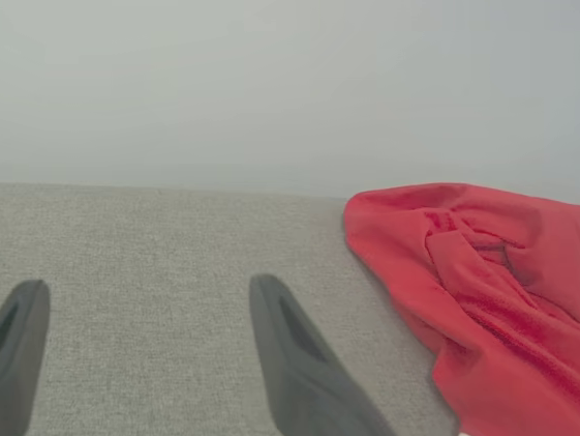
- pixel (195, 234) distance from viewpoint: 383 mm.
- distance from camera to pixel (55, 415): 216 mm.
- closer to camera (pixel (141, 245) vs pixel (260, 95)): Pixel (141, 245).
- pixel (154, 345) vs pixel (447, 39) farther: Pixel (447, 39).
